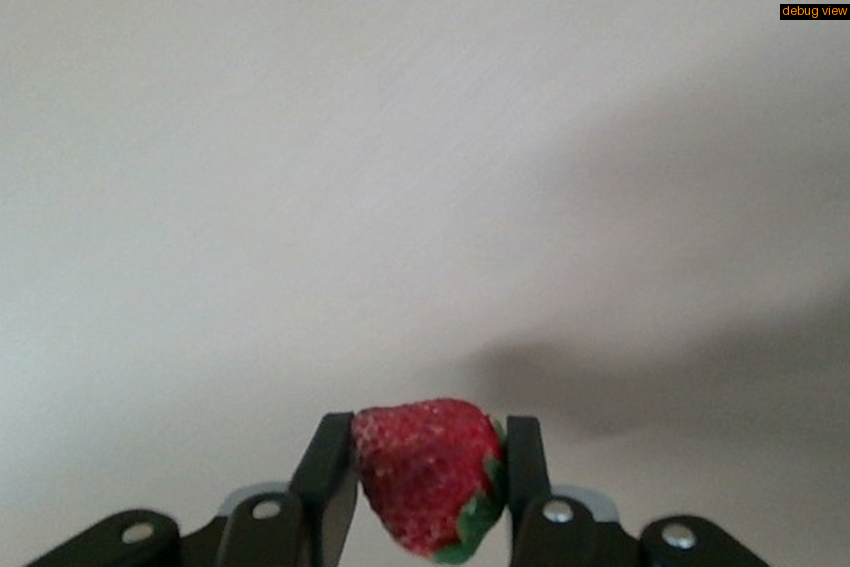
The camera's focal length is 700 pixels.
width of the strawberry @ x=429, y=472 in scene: 1.1 in
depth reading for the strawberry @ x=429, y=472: 5.0 in
